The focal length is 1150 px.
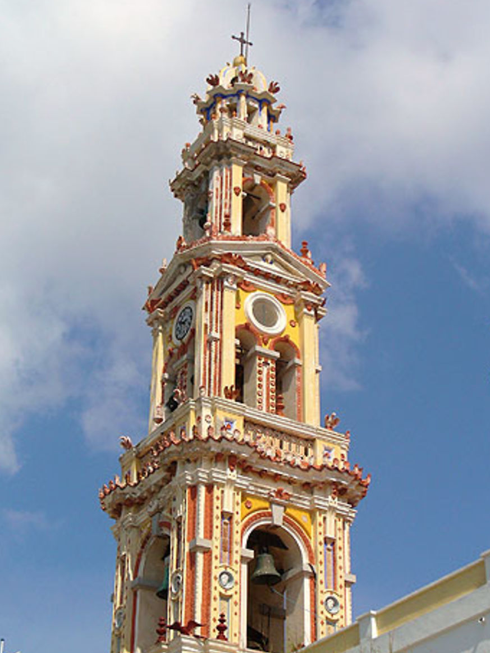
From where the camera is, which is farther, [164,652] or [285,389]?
[285,389]

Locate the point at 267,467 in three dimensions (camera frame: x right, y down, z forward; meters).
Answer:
(0.59, 3.68, 29.93)

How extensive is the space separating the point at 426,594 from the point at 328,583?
9921mm

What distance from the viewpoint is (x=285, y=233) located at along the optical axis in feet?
119

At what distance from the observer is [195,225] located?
37.4 m

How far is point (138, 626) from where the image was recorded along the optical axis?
29.5 m

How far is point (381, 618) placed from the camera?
20752 millimetres

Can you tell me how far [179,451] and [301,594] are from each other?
4785mm

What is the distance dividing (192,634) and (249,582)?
13.0 ft

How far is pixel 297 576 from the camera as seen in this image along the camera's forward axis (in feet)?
96.7

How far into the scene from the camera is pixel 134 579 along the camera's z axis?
30.3 meters

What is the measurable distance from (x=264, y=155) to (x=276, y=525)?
43.0 feet

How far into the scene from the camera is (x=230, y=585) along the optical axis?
2772cm

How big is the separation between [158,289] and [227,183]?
396 cm

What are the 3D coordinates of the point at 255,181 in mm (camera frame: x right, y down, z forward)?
(322, -4611, 36669)

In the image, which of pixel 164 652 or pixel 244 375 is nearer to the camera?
pixel 164 652

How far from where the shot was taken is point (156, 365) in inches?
1361

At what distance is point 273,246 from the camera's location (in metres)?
34.5

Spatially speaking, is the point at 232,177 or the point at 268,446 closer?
the point at 268,446

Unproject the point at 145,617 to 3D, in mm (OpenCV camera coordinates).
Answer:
(-2578, 7542, 29730)

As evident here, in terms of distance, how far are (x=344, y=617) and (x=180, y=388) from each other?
808cm
